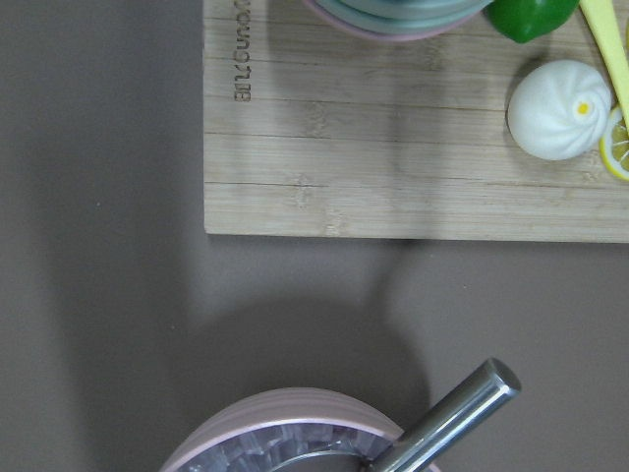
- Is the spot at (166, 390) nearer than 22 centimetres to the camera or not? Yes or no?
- no
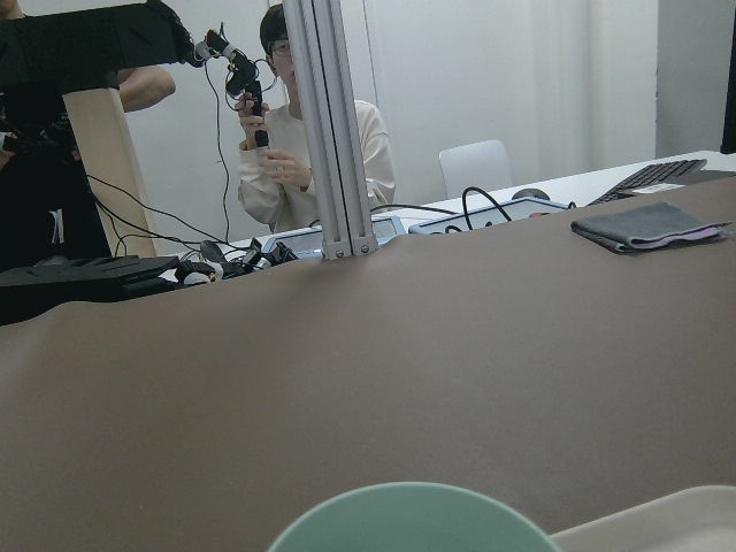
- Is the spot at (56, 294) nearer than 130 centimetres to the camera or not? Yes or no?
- yes
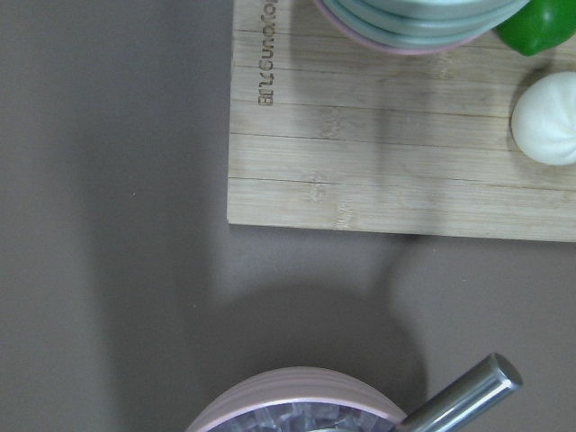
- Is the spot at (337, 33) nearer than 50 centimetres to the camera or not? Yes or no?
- yes
